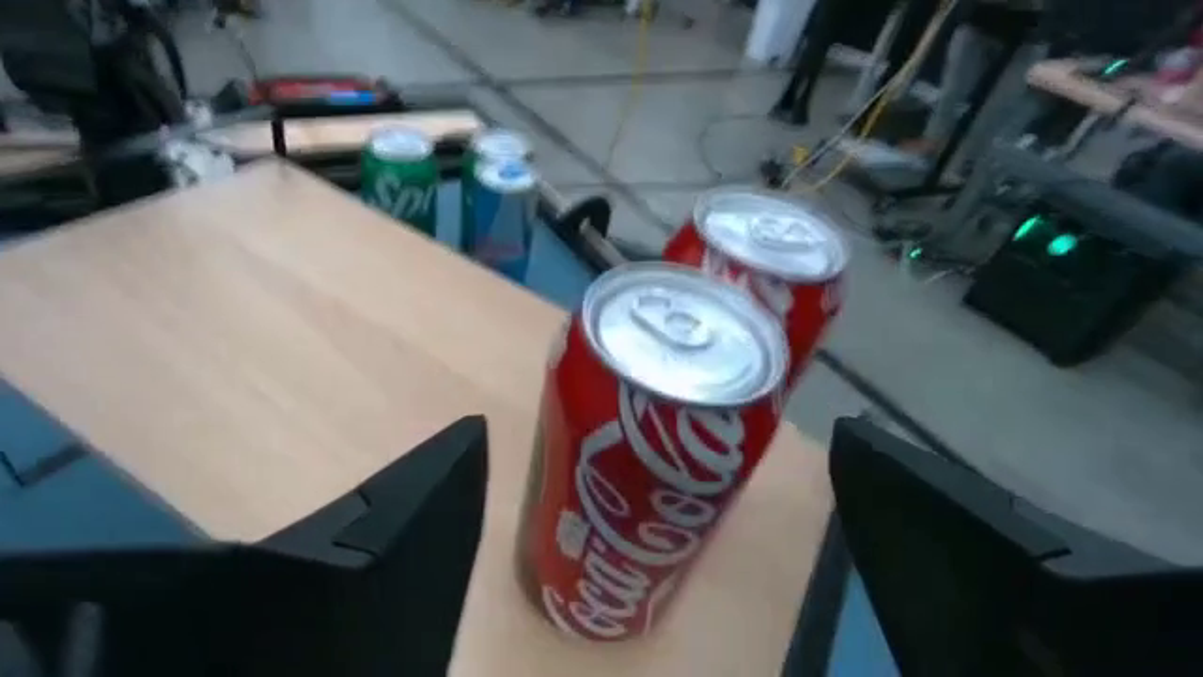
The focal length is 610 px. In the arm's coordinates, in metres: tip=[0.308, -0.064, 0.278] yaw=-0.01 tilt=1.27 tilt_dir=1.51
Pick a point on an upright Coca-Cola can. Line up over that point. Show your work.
Upright Coca-Cola can: at (645, 452)
Where the gripper would land: below the picture
Error right in the picture ≈ 0.003 m
Error up in the picture ≈ 0.022 m
Picture right, in the arm's axes = (cos(yaw), sin(yaw)) = (cos(-0.01), sin(-0.01)) = (1.000, -0.010)
Picture up, in the arm's axes = (-sin(yaw), cos(yaw)) = (0.010, 1.000)
Move = error right · picture right + error up · picture up = 0.003 · (1.000, -0.010) + 0.022 · (0.010, 1.000) = (0.003, 0.022) m
New position = tip + move = (0.308, -0.064) + (0.003, 0.022) = (0.311, -0.042) m
Distance to move = √(0.003² + 0.022²) = 0.022 m
Already lined up (within 0.02 m)? 0.022 ≥ 0.02, so no
